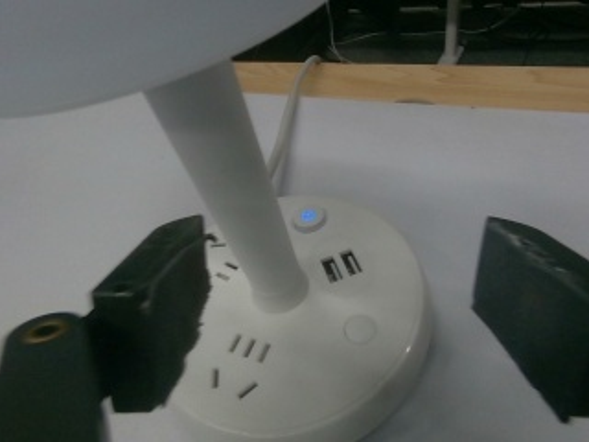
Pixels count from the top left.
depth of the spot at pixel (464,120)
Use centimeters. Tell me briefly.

Looking through the camera, the spot at pixel (464,120) is about 26.9 cm away.

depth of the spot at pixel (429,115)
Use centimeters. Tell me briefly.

Looking through the camera, the spot at pixel (429,115) is about 28.1 cm away.

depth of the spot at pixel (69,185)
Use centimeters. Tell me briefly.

Looking through the camera, the spot at pixel (69,185) is about 31.3 cm away.

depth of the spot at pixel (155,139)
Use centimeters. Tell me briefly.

Looking through the camera, the spot at pixel (155,139) is about 33.5 cm away.

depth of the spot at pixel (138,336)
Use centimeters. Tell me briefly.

Looking through the camera, the spot at pixel (138,336) is about 6.8 cm away.

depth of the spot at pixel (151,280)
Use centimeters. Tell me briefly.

Looking through the camera, the spot at pixel (151,280) is about 7.0 cm away.

